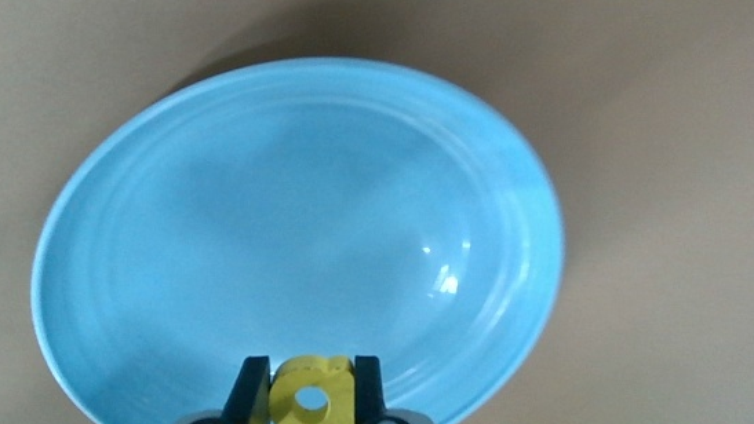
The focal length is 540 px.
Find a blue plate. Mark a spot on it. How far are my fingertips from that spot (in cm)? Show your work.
Where the fingertips would meet: at (309, 386), depth ≈ 16.4 cm
Blue plate: at (321, 205), depth ≈ 20.8 cm
Forward = object depth - fingertip depth = 20.8 - 16.4 = 4.4 cm
Right of the fingertips ≈ 0.2 cm
Down from the fingertips ≈ -5.4 cm
Straight-line distance = √(forward² + right² + down²) = √(4.4² + 0.2² + (-5.4)²) = 7.0 cm
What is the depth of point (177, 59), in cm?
18.1
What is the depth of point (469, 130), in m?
0.188
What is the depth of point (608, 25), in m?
0.201
